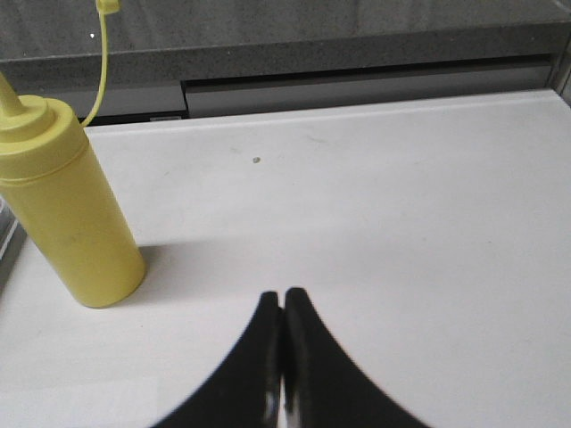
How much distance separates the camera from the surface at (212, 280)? Roughly 0.38 m.
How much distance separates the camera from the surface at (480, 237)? Roughly 0.40 m.
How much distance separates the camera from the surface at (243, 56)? Roughly 0.50 m.
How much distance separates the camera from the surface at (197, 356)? Roughly 0.34 m.
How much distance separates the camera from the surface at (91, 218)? Roughly 0.30 m.
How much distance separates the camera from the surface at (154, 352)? Roughly 0.34 m.
